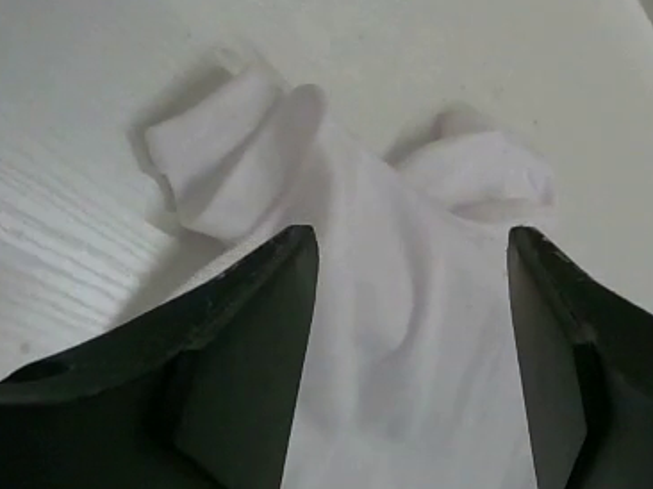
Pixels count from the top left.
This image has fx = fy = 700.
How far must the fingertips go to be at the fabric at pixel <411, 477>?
20.3 centimeters
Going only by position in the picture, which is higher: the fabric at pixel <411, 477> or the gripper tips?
the gripper tips
